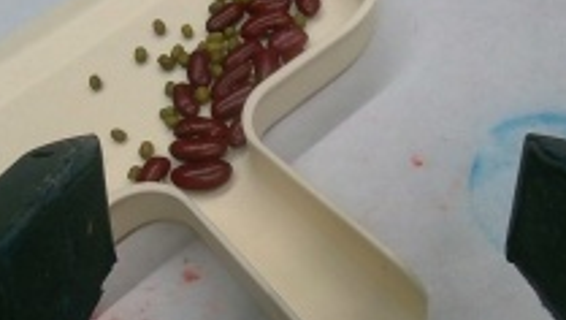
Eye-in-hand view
distance from camera to the point at (74, 264)? Round it.
0.09 meters
Can you measure the point at (188, 33) to the point at (437, 212)? Round it.
0.10 meters
The point at (318, 36) — depth? Round it.
0.19 meters
how far between the point at (540, 1) and the point at (74, 264)
Round it.
0.17 meters
Please tell me whether the point at (337, 42) or the point at (188, 33) is farther from the camera.
the point at (188, 33)
I want to know how far the point at (540, 1) is from the camera. Round it.
0.19 meters
In the actual world, the point at (280, 267) is how far from the point at (318, 36)? Round it.
0.08 meters
i need the depth for the point at (437, 212)
Round it.
0.15 meters
